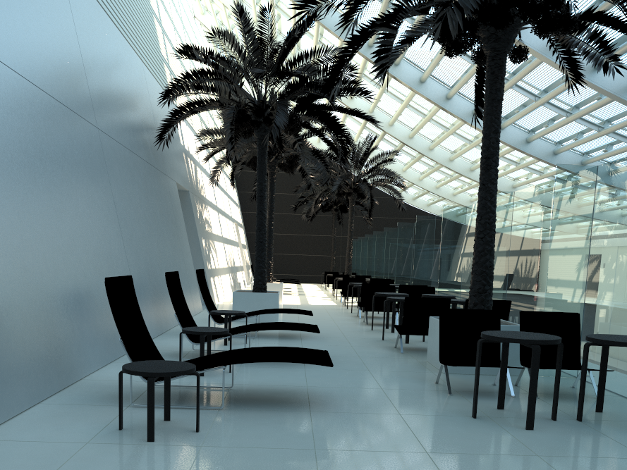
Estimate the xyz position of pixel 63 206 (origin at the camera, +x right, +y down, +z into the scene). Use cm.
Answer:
(-288, -32, 722)

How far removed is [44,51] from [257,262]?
6.86 m

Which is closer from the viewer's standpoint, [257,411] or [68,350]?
[257,411]

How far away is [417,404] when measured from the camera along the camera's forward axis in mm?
5847

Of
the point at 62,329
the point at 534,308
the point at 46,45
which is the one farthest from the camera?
the point at 534,308

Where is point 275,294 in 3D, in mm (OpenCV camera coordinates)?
(-826, 1279, 13311)

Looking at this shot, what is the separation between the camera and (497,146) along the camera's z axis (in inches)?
328

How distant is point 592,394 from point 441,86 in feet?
48.9

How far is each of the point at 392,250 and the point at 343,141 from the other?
8976 mm

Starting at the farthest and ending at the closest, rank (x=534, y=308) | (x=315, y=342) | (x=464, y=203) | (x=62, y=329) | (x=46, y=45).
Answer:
1. (x=464, y=203)
2. (x=315, y=342)
3. (x=534, y=308)
4. (x=46, y=45)
5. (x=62, y=329)

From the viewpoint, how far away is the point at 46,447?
409 centimetres

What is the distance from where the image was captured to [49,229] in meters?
6.61

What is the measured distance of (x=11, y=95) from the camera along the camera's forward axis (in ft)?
21.4

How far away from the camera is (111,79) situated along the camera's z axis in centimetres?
1114

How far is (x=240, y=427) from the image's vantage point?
4.79 meters

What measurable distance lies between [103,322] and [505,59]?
20.0ft

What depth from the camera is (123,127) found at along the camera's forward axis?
37.0 feet

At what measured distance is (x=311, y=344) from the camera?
10.0 m

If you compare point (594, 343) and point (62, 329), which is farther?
point (62, 329)

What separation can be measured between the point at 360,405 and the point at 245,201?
3340 cm

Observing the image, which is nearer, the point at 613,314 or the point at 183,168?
the point at 613,314

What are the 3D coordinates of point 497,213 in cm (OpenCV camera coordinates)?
(311, -34, 1065)

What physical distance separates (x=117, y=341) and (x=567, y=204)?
600cm
